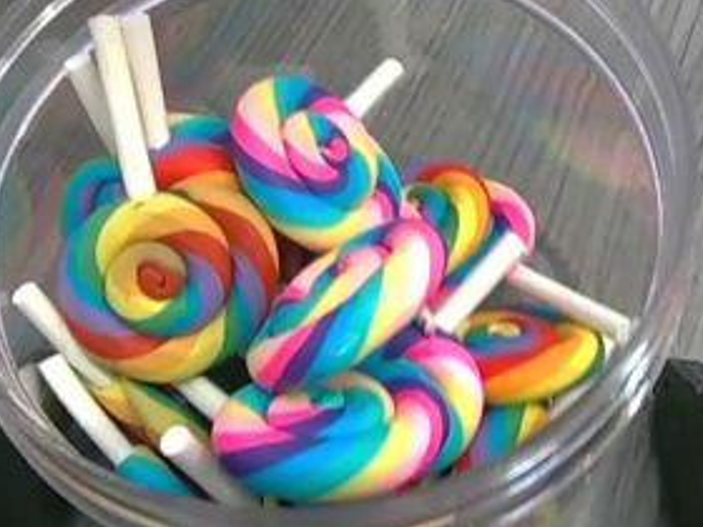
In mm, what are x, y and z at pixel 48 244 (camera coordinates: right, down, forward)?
(-40, -2, 133)

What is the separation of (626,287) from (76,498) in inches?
3.64

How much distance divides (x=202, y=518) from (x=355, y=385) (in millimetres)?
23

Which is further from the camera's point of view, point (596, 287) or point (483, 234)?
point (596, 287)

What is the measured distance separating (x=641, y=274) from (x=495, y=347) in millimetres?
43

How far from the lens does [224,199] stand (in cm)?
12.1

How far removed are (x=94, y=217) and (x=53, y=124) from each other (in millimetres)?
19

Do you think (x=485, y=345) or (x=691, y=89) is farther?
(x=691, y=89)

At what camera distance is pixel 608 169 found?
165 mm

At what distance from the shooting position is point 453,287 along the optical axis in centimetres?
12.5

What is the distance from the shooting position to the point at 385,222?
0.119 metres

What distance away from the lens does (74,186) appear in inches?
5.20

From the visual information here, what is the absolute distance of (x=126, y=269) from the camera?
119 millimetres

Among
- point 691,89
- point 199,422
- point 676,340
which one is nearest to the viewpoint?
point 199,422

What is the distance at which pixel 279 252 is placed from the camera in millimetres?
123

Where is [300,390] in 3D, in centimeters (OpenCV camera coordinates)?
(-0.6, 1.4, 11.1)

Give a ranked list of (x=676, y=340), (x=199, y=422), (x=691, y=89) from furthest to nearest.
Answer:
1. (x=691, y=89)
2. (x=676, y=340)
3. (x=199, y=422)

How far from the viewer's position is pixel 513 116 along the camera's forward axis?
17.3 cm

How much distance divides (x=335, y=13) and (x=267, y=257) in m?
0.077

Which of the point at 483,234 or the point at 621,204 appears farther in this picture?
the point at 621,204

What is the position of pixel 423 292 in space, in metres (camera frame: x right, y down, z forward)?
(0.008, 0.003, 0.114)

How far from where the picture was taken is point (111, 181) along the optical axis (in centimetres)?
12.9

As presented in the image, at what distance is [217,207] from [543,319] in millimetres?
46
